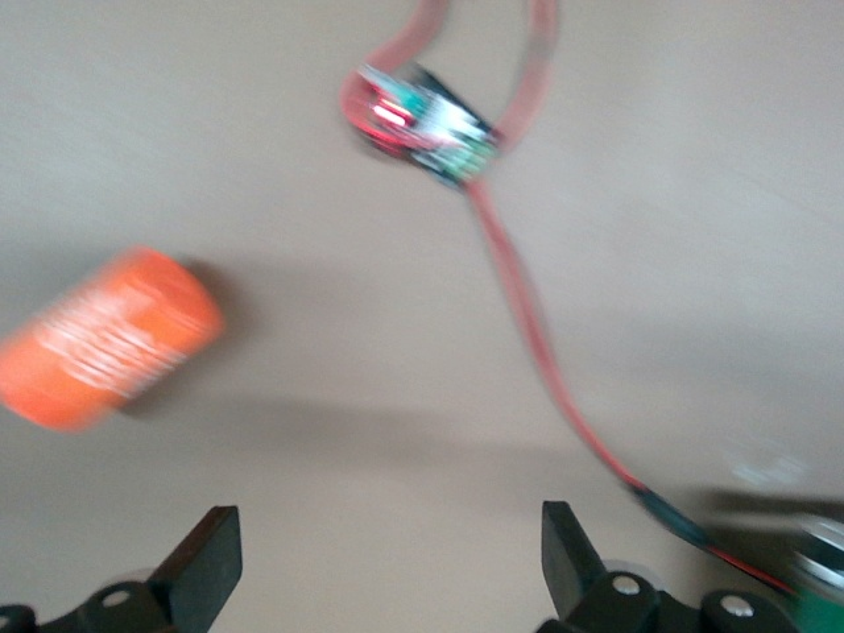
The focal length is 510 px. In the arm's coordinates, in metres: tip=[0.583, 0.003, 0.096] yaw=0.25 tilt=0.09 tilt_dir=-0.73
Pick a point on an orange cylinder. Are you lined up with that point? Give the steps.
Orange cylinder: pixel (107, 336)
Going straight down, the gripper lands at: (396, 407)
Offset right in the image ≈ -0.121 m
Offset up in the image ≈ 0.049 m
Image right, in the arm's axes = (cos(yaw), sin(yaw)) = (cos(0.25), sin(0.25)) = (0.969, 0.247)
Image up, in the arm's axes = (-sin(yaw), cos(yaw)) = (-0.247, 0.969)
Move = offset right * image right + offset up * image up = -0.121 * (0.969, 0.247) + 0.049 * (-0.247, 0.969) = (-0.129, 0.018) m
Goal = tip + move = (0.583, 0.003) + (-0.129, 0.018) = (0.454, 0.021) m
Distance to move = sqrt((-0.129)^2 + 0.018^2) = 0.130 m
Lined up (within 0.02 m)? 0.130 >= 0.02, so no
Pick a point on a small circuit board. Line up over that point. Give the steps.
Small circuit board: pixel (429, 120)
Going straight down, the gripper lands at: (396, 407)
Offset right in the image ≈ 0.020 m
Offset up in the image ≈ 0.142 m
Image right, in the arm's axes = (cos(yaw), sin(yaw)) = (cos(0.25), sin(0.25)) = (0.969, 0.247)
Image up, in the arm's axes = (-sin(yaw), cos(yaw)) = (-0.247, 0.969)
Move = offset right * image right + offset up * image up = 0.020 * (0.969, 0.247) + 0.142 * (-0.247, 0.969) = (-0.016, 0.143) m
Goal = tip + move = (0.583, 0.003) + (-0.016, 0.143) = (0.567, 0.146) m
Distance to move = sqrt((-0.016)^2 + 0.143^2) = 0.144 m
Lined up before moving (within 0.02 m)? 0.144 >= 0.02, so no
